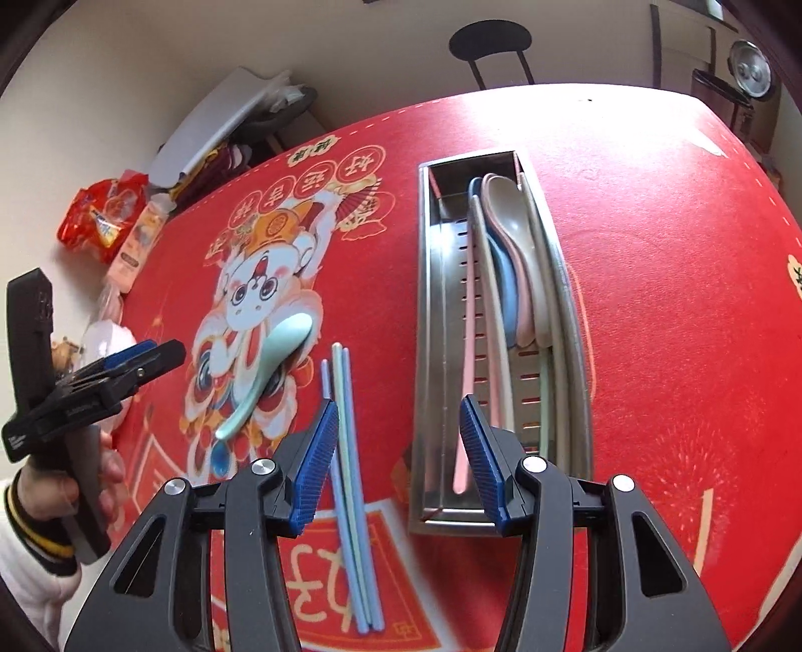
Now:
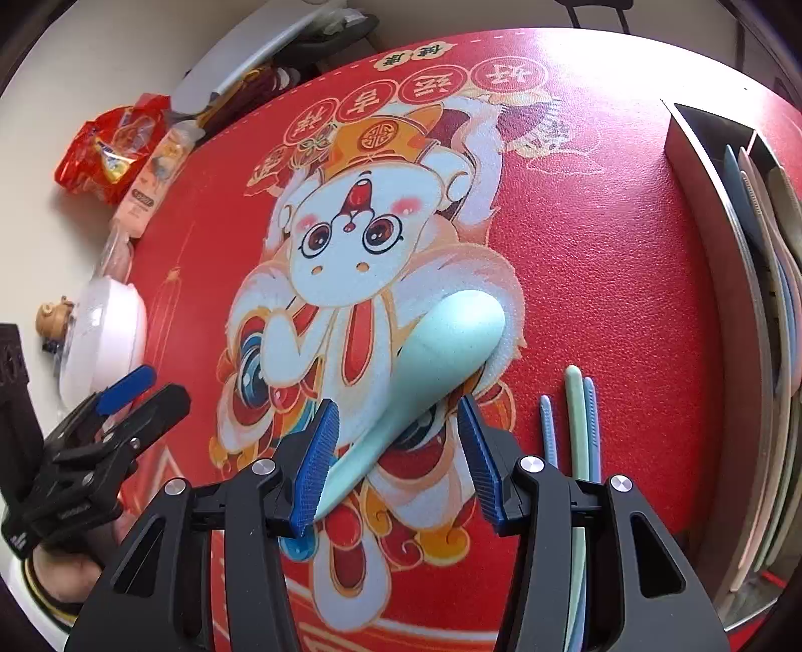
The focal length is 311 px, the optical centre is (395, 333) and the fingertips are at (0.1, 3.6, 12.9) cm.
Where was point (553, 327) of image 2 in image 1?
[334, 325]
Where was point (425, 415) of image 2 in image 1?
[277, 377]
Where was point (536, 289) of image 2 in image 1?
[330, 308]
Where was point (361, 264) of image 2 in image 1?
[258, 306]
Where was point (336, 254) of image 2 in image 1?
[247, 302]
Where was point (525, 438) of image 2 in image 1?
[316, 382]
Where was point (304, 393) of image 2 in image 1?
[228, 377]
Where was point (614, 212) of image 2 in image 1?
[381, 255]
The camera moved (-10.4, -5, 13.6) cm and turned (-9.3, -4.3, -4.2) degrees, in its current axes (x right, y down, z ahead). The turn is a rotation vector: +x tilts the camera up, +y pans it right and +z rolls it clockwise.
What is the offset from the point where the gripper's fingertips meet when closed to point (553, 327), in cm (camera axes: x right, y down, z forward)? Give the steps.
Same point in image 1: (334, 325)
Lens distortion: too large to triangulate
Depth by eye ≈ 12.9 cm
Right of the camera ≈ 7.2 cm
Down from the camera ≈ -0.3 cm
From the fingertips = (right, down, depth) - fingertips = (7.2, -0.3, 12.9) - (0.1, 3.6, 12.9) = (7.1, -3.9, 0.0) cm
Would closing now pinch that exact spot? no
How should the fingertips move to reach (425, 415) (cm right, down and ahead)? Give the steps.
Same point in image 1: (277, 377)
Lens distortion: too large to triangulate
Depth by eye ≈ 14.3 cm
Right of the camera = (x - centre x) × depth / focal length = (425 - 395) × 14.3 / 311 = 1.4 cm
Down from the camera = (y - centre y) × depth / focal length = (415 - 333) × 14.3 / 311 = 3.8 cm
From the fingertips = (right, down, depth) - fingertips = (1.4, 3.8, 14.3) - (0.1, 3.6, 12.9) = (1.3, 0.2, 1.4) cm
Would closing now pinch that exact spot? maybe
